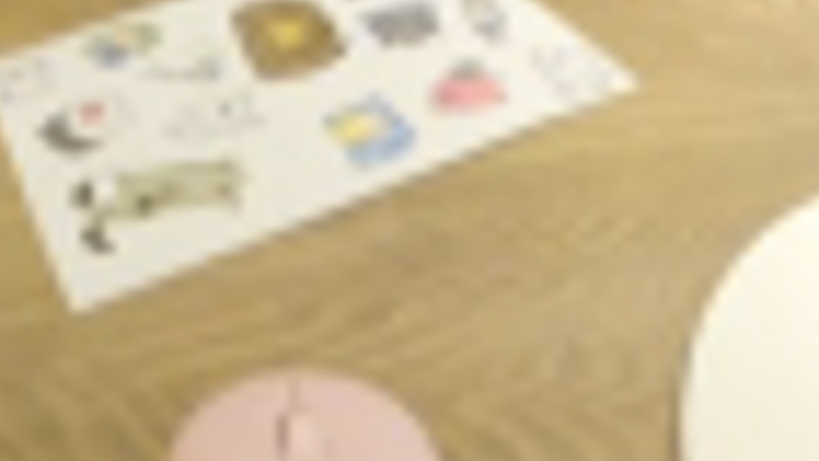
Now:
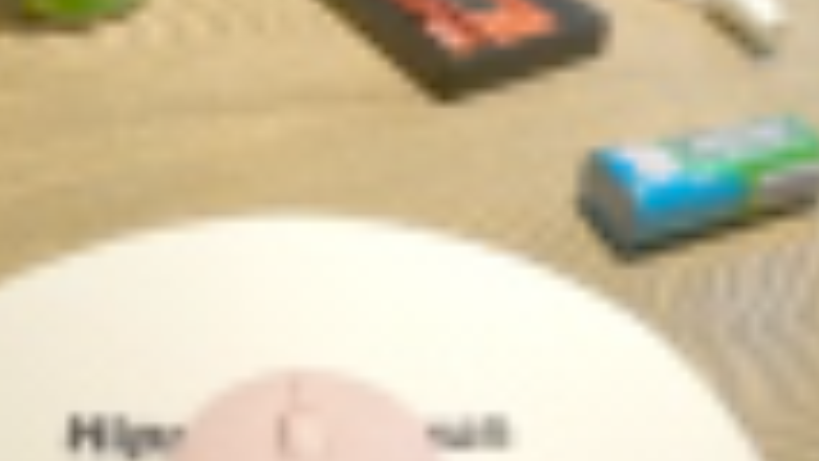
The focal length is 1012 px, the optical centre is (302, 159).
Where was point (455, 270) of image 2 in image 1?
out of view
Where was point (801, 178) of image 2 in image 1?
out of view
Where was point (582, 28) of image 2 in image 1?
out of view
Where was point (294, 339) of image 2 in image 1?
out of view
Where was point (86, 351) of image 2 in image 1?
out of view
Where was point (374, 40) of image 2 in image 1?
out of view
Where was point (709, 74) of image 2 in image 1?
out of view
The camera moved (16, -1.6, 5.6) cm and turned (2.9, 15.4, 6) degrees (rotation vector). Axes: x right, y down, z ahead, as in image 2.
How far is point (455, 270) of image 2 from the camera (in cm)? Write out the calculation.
Match in image 1: out of view, so can't triangulate
Estimated depth ~ 27.6 cm
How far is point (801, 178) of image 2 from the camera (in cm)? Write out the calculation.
Match in image 1: out of view, so can't triangulate
Estimated depth ~ 29.6 cm
